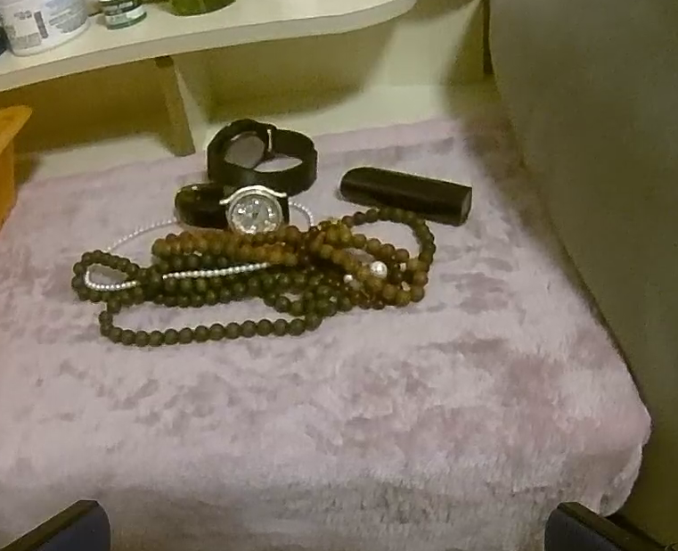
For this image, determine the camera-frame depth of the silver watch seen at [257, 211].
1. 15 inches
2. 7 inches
1.
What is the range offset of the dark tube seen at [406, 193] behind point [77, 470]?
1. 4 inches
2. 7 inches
1.
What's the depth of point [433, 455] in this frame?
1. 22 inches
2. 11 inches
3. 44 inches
2.
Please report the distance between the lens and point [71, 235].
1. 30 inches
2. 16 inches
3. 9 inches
2.
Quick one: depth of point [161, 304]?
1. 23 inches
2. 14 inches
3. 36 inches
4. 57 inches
2.
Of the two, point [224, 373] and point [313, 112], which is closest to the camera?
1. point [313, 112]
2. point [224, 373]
2.
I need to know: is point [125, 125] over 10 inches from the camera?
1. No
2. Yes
2.
